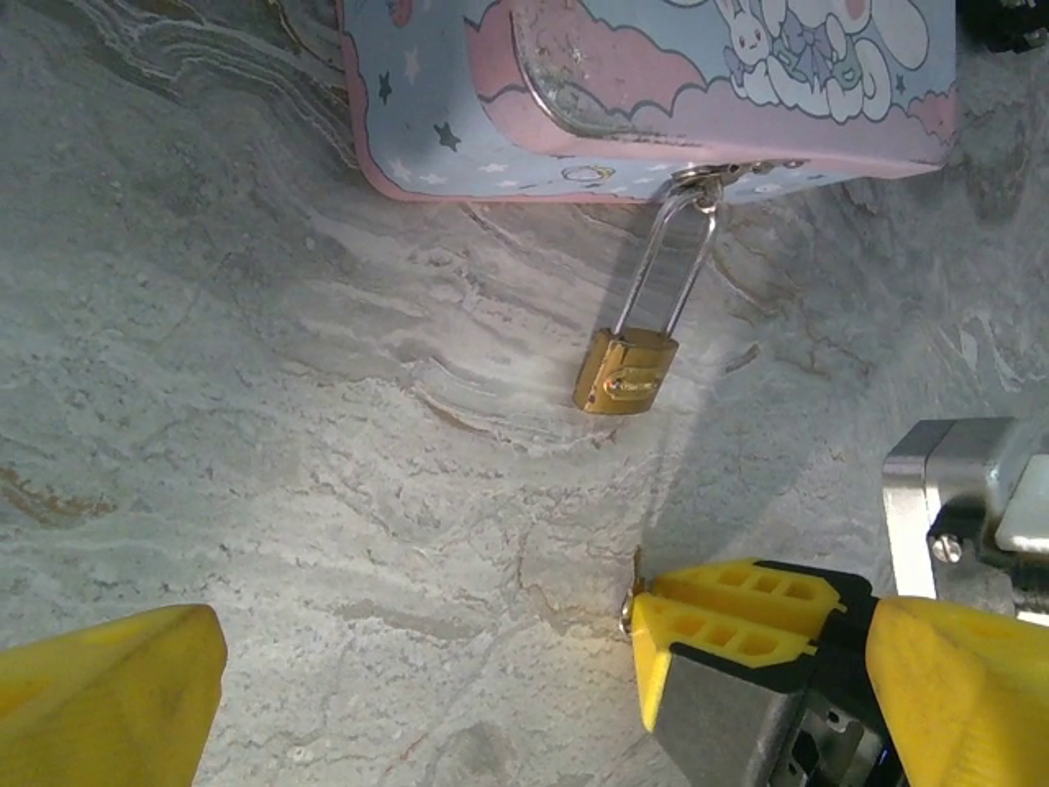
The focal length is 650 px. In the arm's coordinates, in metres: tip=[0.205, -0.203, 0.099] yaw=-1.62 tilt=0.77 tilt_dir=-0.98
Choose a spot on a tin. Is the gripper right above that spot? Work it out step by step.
Tin: pixel (656, 99)
Where the gripper would land: (327, 528)
Error right in the picture ~ 0.036 m
Error up in the picture ~ 0.090 m
Picture right, in the arm's axes = (cos(yaw), sin(yaw)) = (cos(-1.62), sin(-1.62)) = (-0.049, -0.999)
Picture up, in the arm's axes = (-sin(yaw), cos(yaw)) = (0.999, -0.049)
Move = error right * picture right + error up * picture up = 0.036 * (-0.049, -0.999) + 0.090 * (0.999, -0.049) = (0.088, -0.040) m
Target = tip + move = (0.205, -0.203) + (0.088, -0.040) = (0.293, -0.243) m
Distance to move = sqrt(0.088**2 + (-0.040)**2) = 0.097 m
Lined up (within 0.02 m)? 0.097 >= 0.02, so no
